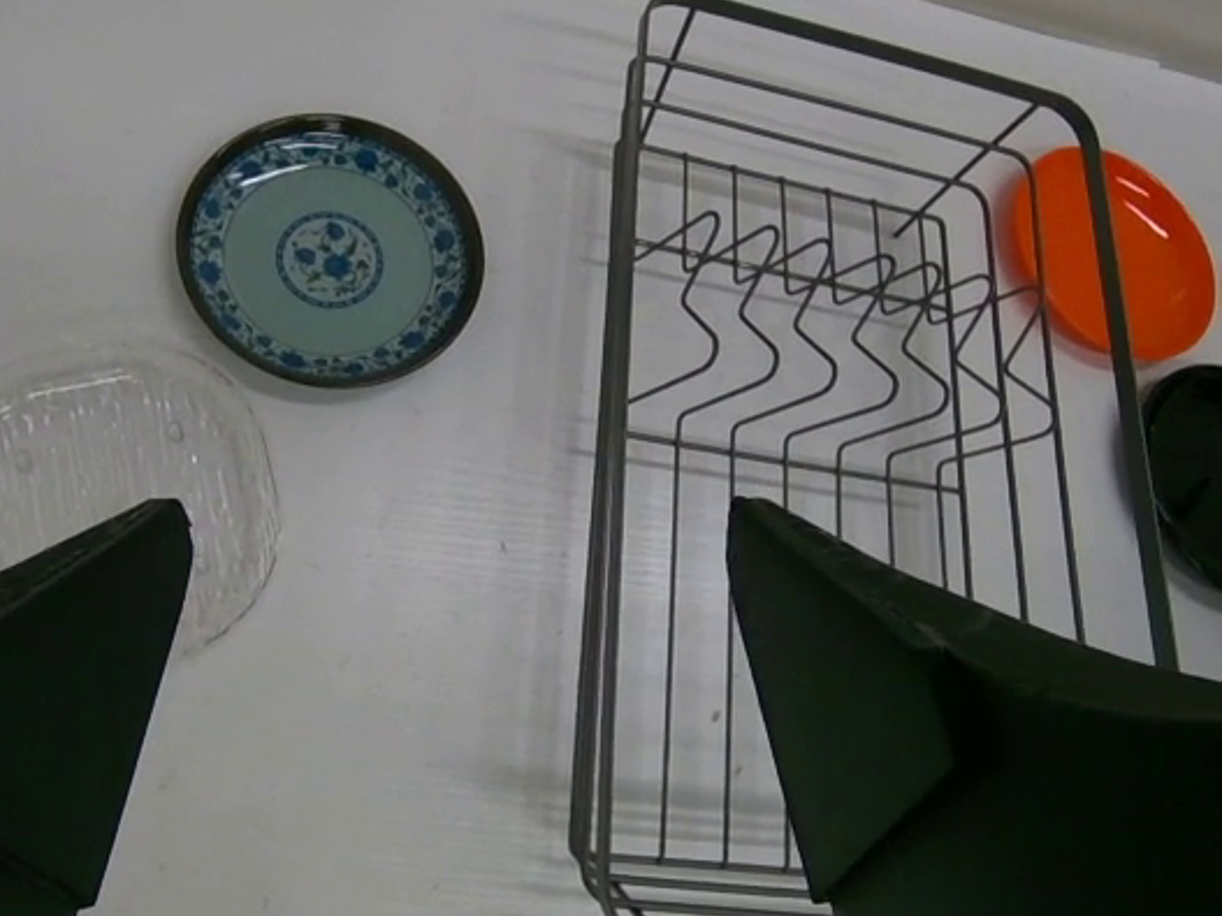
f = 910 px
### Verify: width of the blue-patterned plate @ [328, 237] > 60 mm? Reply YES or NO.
YES

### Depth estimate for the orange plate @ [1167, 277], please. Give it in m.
0.590 m

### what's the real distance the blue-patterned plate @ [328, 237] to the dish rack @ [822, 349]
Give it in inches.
11.0 in

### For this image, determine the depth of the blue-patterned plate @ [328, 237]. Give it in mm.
462 mm

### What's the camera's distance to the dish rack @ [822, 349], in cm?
51.3 cm

